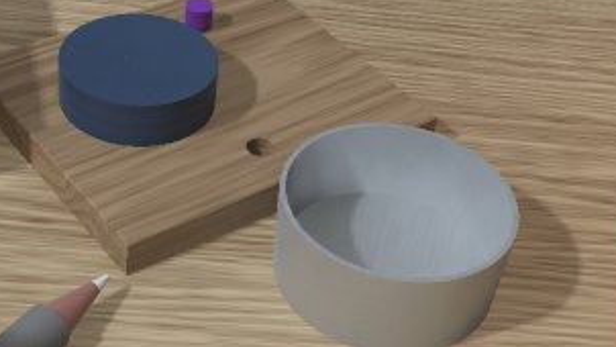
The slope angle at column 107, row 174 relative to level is 0°.
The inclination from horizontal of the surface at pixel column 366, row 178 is 88°.
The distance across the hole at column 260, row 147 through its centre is 7 millimeters.
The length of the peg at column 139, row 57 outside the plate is 12 millimeters.
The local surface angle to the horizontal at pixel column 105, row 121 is 90°.
